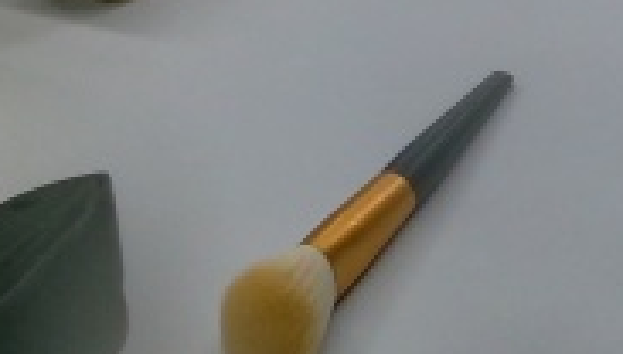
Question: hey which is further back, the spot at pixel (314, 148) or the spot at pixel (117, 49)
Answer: the spot at pixel (117, 49)

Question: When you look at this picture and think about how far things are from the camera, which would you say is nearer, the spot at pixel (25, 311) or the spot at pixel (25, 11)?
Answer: the spot at pixel (25, 311)

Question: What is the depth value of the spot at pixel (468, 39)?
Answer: 35.0 centimeters

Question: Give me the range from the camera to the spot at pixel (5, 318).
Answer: 7.1 centimeters

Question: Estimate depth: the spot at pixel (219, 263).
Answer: 24.6 centimeters

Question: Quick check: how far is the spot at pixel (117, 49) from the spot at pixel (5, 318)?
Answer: 33.3 centimeters

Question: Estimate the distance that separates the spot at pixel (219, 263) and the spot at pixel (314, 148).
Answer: 6.8 centimeters

